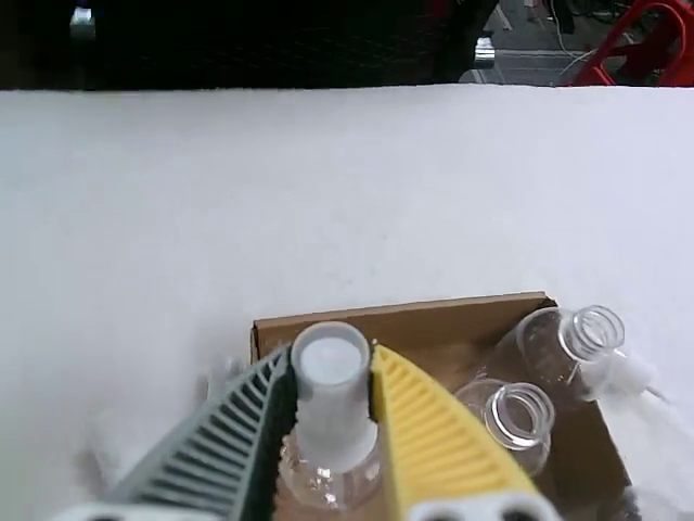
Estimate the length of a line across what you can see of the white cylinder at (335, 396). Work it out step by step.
True size ≈ 1.8 cm
Edge pixels: (299, 399), (368, 395)
Apparent size = √((368 − 299)² + (399 − 395)²) = 69 px
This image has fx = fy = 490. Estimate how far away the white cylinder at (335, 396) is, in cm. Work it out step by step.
Depth = focal length × true size ÷ apparent size = 490 × 1.8 ÷ 69 = 12.8 cm
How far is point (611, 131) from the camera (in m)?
0.43
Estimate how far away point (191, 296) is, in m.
0.30
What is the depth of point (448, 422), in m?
0.10
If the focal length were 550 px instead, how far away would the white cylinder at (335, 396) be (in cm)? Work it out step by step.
Depth = focal length × true size ÷ apparent size = 550 × 1.8 ÷ 69 = 14.3 cm
